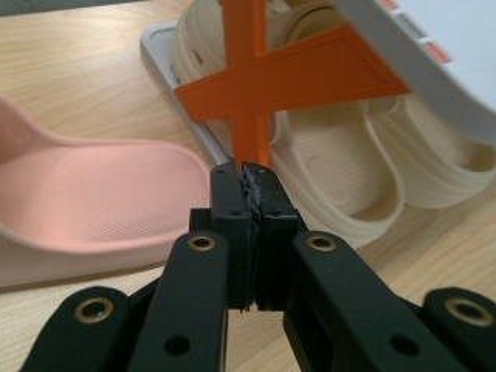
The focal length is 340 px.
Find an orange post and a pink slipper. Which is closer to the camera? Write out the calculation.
Orange post: pixel (326, 70), depth: about 14.9 cm
Pink slipper: pixel (17, 205), depth: about 21.7 cm
Comparison: 14.9 < 21.7
Answer: orange post
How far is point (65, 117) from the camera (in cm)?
26.9
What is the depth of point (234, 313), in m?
0.23
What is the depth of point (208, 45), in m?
0.26
